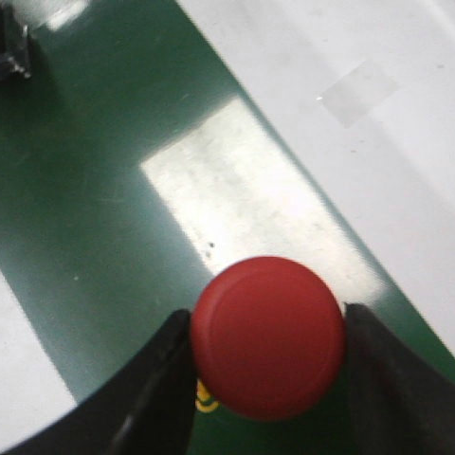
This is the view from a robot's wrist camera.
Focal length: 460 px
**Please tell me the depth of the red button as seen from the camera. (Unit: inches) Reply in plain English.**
4.1 inches, roughly.

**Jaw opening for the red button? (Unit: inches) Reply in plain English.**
Approximately 1.3 inches.

